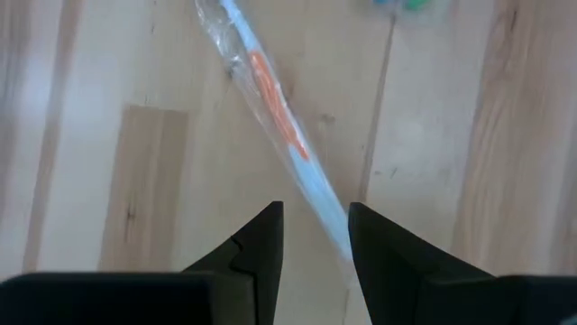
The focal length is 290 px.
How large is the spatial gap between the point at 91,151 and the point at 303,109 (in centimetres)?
11.6

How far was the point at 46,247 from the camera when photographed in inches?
6.25

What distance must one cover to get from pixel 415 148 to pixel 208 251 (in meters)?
0.115

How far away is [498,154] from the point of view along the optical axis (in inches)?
5.36

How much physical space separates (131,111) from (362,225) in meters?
0.133

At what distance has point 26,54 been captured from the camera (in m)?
0.160

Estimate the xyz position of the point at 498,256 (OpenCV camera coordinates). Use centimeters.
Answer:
(9.8, 4.4, 13.6)

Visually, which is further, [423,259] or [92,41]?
[92,41]

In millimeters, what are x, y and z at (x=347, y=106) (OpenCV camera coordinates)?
(29, -28, 143)

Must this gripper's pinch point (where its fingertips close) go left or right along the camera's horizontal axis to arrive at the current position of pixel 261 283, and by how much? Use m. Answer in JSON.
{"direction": "left", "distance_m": 0.017}

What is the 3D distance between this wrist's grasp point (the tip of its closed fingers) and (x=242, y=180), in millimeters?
52

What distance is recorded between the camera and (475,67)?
0.137 metres

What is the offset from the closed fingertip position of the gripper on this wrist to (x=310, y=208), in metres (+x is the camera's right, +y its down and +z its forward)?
(0.000, 0.004, 0.035)

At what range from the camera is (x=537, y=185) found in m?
0.135

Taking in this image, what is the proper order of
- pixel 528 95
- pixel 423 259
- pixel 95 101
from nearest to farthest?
pixel 423 259 → pixel 528 95 → pixel 95 101

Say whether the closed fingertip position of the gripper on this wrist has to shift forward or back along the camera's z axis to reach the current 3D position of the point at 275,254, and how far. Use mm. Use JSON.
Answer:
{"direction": "back", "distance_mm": 28}

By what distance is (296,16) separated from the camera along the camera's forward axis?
14.5 cm

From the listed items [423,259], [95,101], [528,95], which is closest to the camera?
[423,259]

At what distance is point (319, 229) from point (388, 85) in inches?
3.05

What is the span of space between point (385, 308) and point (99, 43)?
0.594 ft

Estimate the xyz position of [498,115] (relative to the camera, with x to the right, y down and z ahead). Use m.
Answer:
(0.098, -0.023, 0.136)

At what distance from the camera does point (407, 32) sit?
0.460ft

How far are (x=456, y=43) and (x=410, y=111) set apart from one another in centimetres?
3.8

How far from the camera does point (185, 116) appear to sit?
0.495ft

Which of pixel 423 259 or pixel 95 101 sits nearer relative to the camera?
pixel 423 259

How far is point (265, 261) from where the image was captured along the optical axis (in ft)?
0.225
